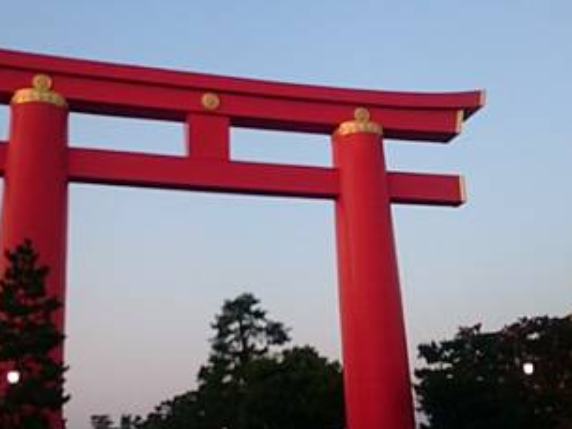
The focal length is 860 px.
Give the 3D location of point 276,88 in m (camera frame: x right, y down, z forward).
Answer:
(-0.40, -5.21, 35.89)

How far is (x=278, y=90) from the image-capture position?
35.9 meters

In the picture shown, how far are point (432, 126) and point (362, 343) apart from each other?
34.0 ft

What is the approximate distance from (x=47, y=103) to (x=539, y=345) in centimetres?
2321

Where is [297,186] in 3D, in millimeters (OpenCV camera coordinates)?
(463, -1174, 36055)

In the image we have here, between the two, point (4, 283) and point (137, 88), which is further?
point (137, 88)

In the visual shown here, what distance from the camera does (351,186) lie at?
122 feet

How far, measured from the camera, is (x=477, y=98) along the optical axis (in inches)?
1529

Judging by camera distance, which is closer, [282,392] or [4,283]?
[4,283]

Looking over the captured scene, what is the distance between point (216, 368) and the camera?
69.0 meters

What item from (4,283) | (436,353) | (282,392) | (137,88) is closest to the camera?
(4,283)

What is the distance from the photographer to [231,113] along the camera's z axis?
114 feet

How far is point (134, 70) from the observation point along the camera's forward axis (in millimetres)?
33623

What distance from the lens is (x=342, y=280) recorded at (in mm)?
37380

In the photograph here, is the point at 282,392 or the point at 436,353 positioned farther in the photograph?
the point at 282,392

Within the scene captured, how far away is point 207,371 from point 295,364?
16.5 meters

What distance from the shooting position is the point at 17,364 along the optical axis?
27911mm

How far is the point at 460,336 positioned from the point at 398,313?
27.8 ft

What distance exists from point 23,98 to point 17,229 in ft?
16.7

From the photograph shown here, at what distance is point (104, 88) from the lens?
110 ft

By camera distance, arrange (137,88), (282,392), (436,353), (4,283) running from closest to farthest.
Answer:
(4,283)
(137,88)
(436,353)
(282,392)

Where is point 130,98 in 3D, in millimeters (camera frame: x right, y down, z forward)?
(-6089, -4545, 33586)

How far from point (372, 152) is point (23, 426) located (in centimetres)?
1850
